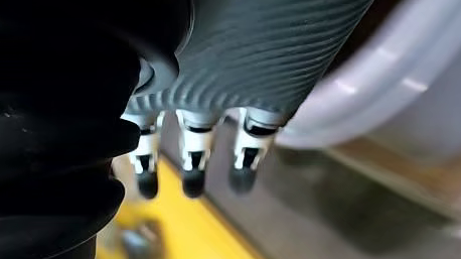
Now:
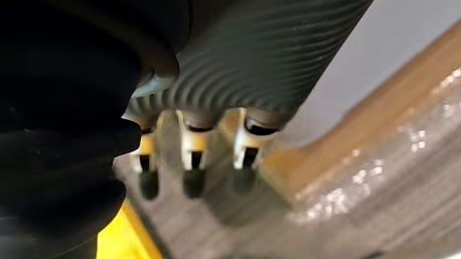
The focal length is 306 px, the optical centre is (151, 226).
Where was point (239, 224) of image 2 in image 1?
[385, 248]
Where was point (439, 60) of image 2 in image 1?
out of view
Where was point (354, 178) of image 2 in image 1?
out of view
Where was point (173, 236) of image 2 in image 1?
out of view
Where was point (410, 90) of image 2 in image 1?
out of view
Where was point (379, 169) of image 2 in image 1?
out of view
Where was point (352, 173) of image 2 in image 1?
out of view
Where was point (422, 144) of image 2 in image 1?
out of view
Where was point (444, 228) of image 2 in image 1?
out of view
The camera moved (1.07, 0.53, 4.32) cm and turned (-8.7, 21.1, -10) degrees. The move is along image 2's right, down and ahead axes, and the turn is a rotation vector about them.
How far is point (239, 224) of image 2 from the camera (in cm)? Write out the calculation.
Match in image 1: (385, 248)
Lens distortion: small
With the camera's turn undone = (385, 248) rotated by (8.7, -21.1, 10) degrees = (238, 226)
Disparity in y = 226 - 224 = 2 px, too small to triangulate
Depth by eye ≈ 60.3 cm
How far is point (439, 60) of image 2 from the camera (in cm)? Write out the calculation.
Match in image 1: out of view, so can't triangulate
Depth by eye ≈ 41.9 cm
